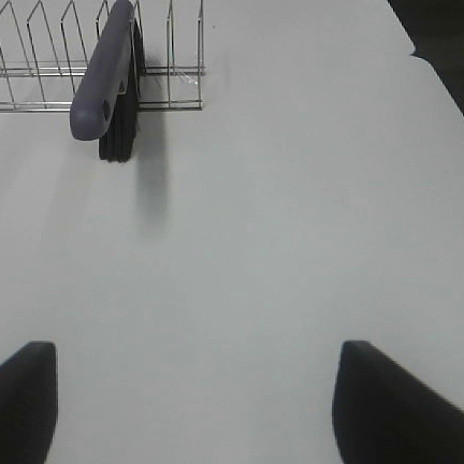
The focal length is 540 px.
How far sideways must you move the gripper to be aligned with the brush @ (110, 75)? I need it in mm.
64 left

What is the projected distance from the fingertips to the brush @ (110, 75) along the approach direction? I need it in mm.
369

